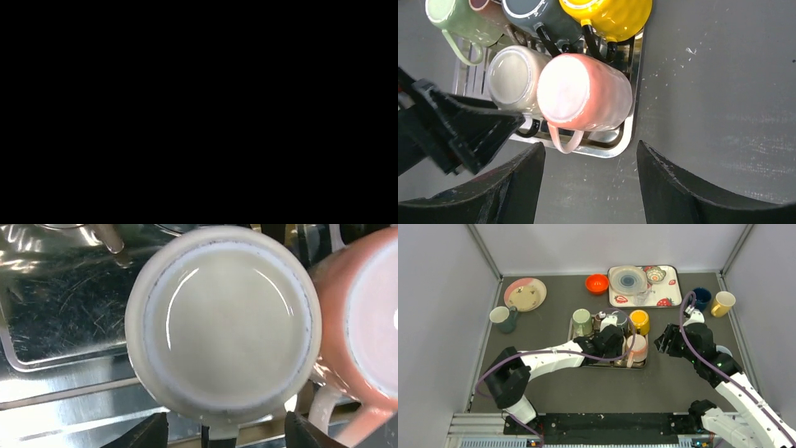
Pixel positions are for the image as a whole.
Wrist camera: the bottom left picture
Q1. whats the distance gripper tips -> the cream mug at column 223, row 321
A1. I estimate 1.9 in.

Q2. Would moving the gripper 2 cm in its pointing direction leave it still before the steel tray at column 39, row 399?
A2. Yes.

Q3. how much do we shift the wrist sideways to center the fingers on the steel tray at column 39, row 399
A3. Around 4.6 in left.

